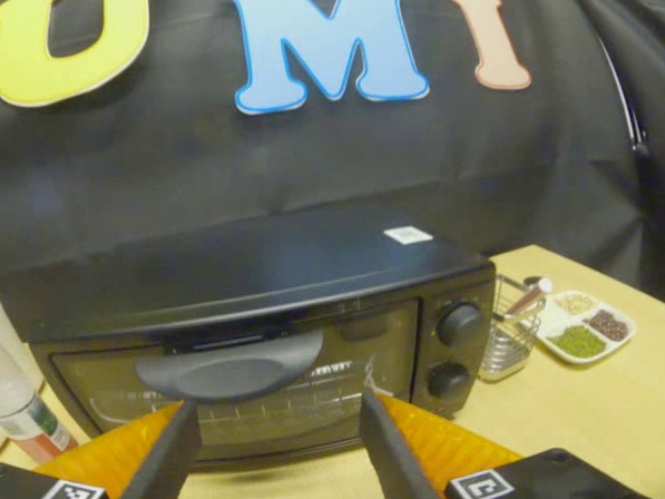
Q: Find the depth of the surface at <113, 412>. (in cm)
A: 20.3 centimeters.
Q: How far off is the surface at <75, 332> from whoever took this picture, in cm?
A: 18.2 centimeters.
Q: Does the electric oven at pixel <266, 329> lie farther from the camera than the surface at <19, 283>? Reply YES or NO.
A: NO.
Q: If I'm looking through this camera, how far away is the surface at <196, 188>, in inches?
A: 21.5 inches.
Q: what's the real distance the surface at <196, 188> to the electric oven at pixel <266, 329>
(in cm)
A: 42.4 centimeters.
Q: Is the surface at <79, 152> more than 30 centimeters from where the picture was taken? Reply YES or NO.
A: YES.
